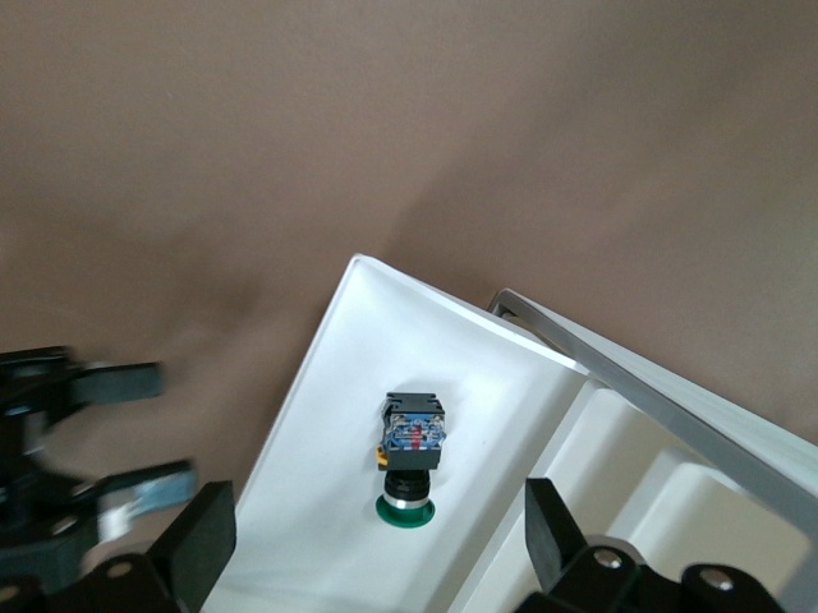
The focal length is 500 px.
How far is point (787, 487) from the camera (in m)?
0.145
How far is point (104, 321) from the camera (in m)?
0.352
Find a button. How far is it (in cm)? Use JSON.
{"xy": [413, 454], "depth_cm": 30.1}
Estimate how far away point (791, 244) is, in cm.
42.6
